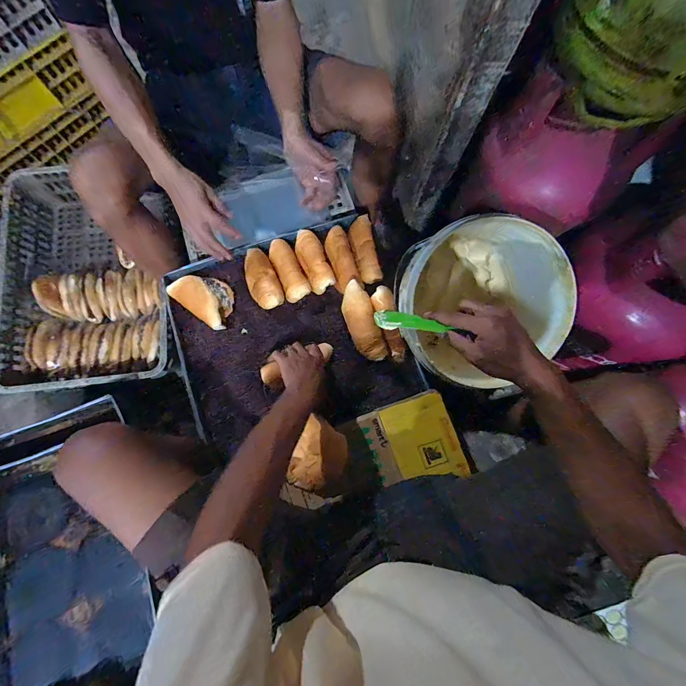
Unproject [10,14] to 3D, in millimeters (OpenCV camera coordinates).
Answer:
(-750, -740, 725)

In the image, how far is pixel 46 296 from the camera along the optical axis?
87.3 centimetres

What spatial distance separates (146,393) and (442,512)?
70.5 centimetres

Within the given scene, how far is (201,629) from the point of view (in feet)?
0.766

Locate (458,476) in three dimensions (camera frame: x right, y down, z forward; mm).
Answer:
(210, 243, 584)

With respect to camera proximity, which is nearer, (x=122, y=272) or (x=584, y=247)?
(x=584, y=247)

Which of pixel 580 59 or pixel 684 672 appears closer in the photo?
pixel 684 672

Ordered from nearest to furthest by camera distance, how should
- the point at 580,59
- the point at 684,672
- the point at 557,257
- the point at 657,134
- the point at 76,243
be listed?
the point at 684,672 < the point at 657,134 < the point at 580,59 < the point at 557,257 < the point at 76,243

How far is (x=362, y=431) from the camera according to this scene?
614mm

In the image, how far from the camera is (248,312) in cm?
66.7

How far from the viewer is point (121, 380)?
754 mm

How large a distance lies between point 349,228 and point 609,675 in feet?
2.230

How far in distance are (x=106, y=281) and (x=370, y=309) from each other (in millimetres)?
774

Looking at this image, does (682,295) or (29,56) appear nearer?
(682,295)

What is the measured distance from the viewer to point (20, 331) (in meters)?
0.836

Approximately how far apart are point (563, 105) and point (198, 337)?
0.747 m

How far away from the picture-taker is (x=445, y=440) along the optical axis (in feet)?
1.981

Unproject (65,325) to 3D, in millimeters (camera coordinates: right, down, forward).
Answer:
(-750, -48, 869)

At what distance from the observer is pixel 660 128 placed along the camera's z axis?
40.3 cm

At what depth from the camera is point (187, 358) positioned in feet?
2.065

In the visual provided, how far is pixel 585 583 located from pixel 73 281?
4.142 feet

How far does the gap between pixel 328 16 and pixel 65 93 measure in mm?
771

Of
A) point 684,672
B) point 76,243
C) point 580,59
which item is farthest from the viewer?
point 76,243
